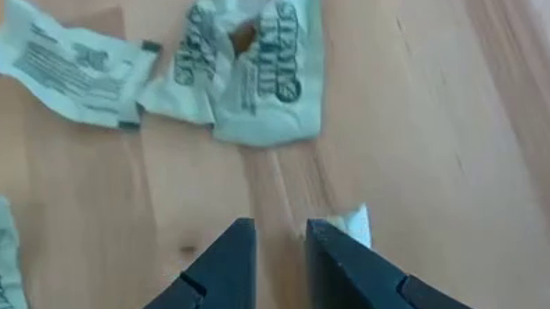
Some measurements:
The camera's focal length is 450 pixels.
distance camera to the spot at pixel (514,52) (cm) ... 14
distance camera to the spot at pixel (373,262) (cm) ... 8
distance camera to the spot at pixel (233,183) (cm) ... 14
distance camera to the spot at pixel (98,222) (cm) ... 15
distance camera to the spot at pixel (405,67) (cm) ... 15
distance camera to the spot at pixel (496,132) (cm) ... 14
